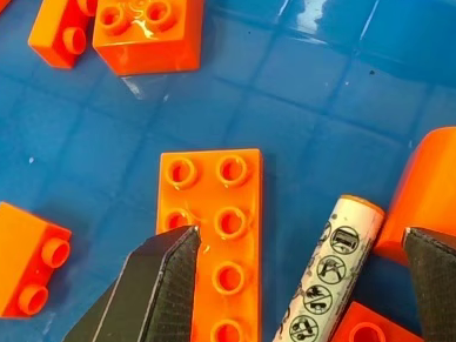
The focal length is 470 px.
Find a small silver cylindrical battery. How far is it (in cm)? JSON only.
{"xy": [349, 235], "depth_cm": 13.0}
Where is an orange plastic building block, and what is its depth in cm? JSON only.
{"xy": [148, 21], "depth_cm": 14.9}
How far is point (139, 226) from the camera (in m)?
0.15
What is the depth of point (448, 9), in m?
0.15
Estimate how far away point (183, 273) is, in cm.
8.9
